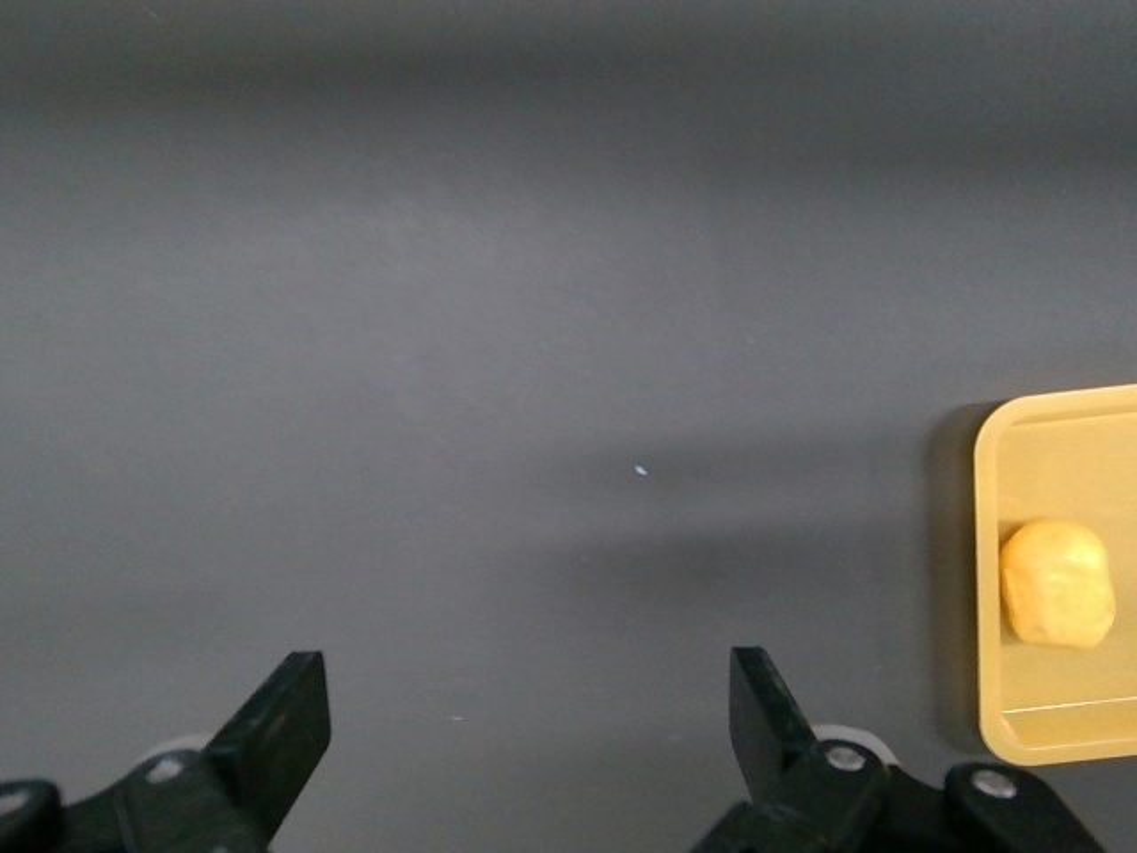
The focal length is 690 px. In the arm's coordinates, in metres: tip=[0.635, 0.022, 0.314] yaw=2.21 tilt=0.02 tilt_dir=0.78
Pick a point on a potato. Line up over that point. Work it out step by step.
Potato: at (1059, 599)
Where the gripper would land: (558, 477)
Offset right in the picture ≈ 0.321 m
Offset up in the picture ≈ -0.080 m
Picture right, in the arm's axes = (cos(yaw), sin(yaw)) = (cos(2.21), sin(2.21)) = (-0.597, 0.803)
Picture up, in the arm's axes = (-sin(yaw), cos(yaw)) = (-0.803, -0.597)
Move = offset right × picture right + offset up × picture up = 0.321 × (-0.597, 0.803) + (-0.080) × (-0.803, -0.597) = (-0.127, 0.306) m
Target = tip + move = (0.635, 0.022) + (-0.127, 0.306) = (0.508, 0.328) m
Distance to move = √((-0.127)² + 0.306²) = 0.331 m
Already lined up (within 0.02 m)? 0.331 ≥ 0.02, so no
